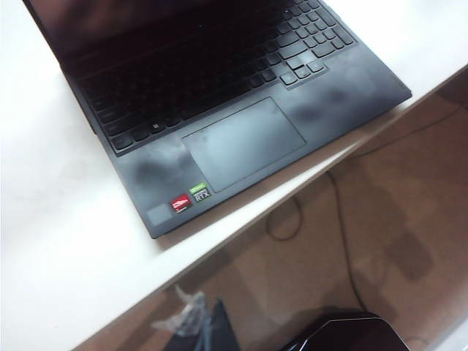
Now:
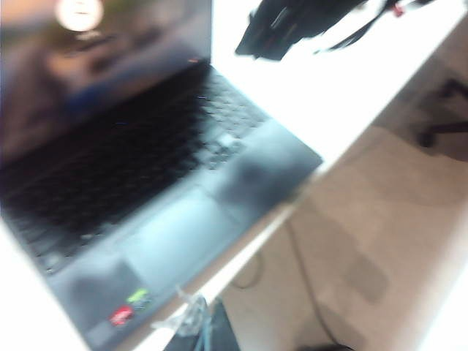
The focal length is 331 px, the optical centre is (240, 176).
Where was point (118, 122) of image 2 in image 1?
[197, 23]
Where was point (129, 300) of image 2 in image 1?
[188, 190]
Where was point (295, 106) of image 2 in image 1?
[386, 36]
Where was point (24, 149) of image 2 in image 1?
[107, 31]
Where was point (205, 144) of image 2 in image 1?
[285, 59]
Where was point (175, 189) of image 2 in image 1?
[247, 98]
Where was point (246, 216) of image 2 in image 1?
[316, 136]
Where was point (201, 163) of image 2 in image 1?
[278, 77]
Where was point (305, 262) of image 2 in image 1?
[347, 228]
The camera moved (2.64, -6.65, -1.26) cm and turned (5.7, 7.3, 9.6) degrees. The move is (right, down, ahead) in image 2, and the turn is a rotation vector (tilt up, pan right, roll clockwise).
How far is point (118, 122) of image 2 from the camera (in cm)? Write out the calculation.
Match in image 1: (197, 23)
Lens distortion: small
With the camera's turn undone = (197, 23) rotated by (-5.7, -7.3, -9.6) degrees = (134, 70)
Parallax in y = 70 - 122 = -52 px
Pixels from centre = 70 - 176 = -106 px
Depth = (focal length × move down - pixels from centre × move ahead) / parallax = (331 × (-6.65) - (-106) × (-1.26)) / (-52) = (-2201.15 - 133.56) / (-52) = -2334.71 / (-52) = 44.9 cm
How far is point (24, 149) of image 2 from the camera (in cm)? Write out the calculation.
Match in image 1: (107, 31)
Lens distortion: small
With the camera's turn undone = (107, 31) rotated by (-5.7, -7.3, -9.6) degrees = (40, 89)
Parallax in y = 89 - 149 = -60 px
Pixels from centre = 89 - 176 = -87 px
Depth = (focal length × move down - pixels from centre × move ahead) / parallax = (331 × (-6.65) - (-87) × (-1.26)) / (-60) = (-2201.15 - 109.62) / (-60) = -2310.77 / (-60) = 38.5 cm
